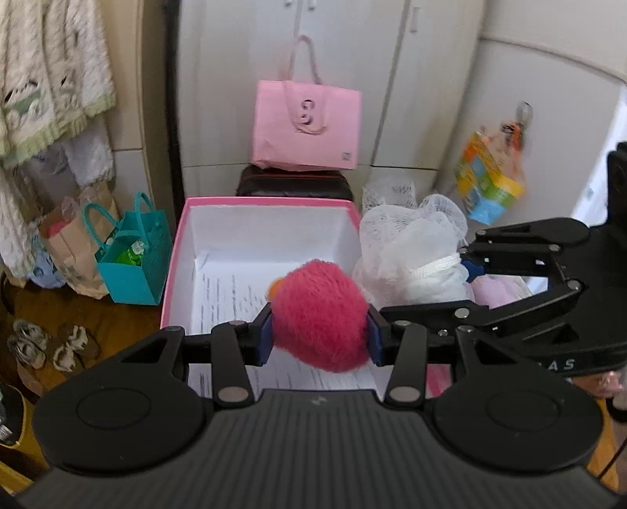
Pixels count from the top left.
What is the position of the pink tote in centimeters, measured from the camera along the axes x right, y down, z forward?
(-3.2, -34.2, 80.6)
Please state where the pink plush ball is relative to the camera as three numbers (x, y, z) in centimeters, using axes x right, y down, z forward.
(0.1, 2.9, 13.0)
